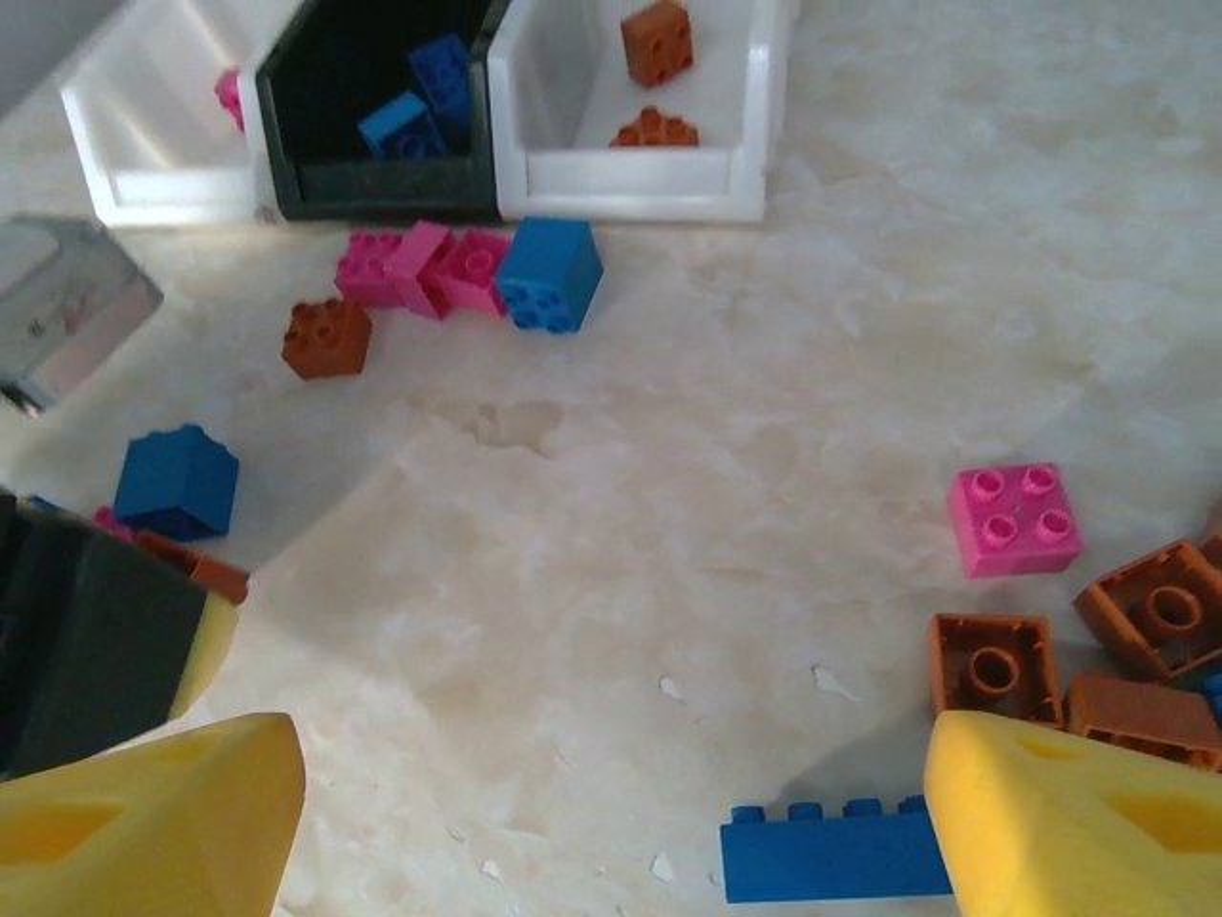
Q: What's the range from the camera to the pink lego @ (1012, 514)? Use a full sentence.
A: From where the picture was taken, the pink lego @ (1012, 514) is about 9.5 in away.
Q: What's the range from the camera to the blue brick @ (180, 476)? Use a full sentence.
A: From where the picture was taken, the blue brick @ (180, 476) is about 12.0 in away.
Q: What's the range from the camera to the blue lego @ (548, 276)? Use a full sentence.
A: From where the picture was taken, the blue lego @ (548, 276) is about 12.5 in away.
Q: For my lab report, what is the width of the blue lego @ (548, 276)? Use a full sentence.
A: The real width of the blue lego @ (548, 276) is roughly 1.8 in.
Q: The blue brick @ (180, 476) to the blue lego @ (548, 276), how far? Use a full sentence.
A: The actual distance between the blue brick @ (180, 476) and the blue lego @ (548, 276) is close to 6.8 in.
